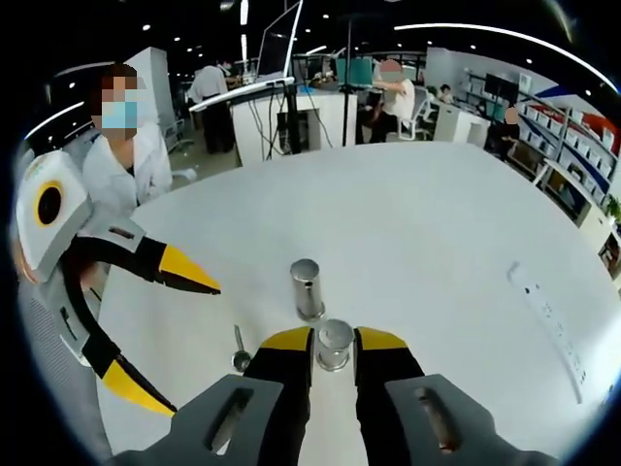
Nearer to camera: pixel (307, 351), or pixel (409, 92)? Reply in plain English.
Pretty sure it's pixel (307, 351).
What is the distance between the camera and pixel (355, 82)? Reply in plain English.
127.6 centimeters from the camera.
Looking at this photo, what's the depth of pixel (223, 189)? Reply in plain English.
Around 34.4 centimeters.
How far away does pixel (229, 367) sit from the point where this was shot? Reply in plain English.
Somewhere near 13.9 centimeters.
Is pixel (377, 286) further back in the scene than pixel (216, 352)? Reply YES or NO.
YES.
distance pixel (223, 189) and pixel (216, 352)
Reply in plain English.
I'd say 29.0 centimeters.
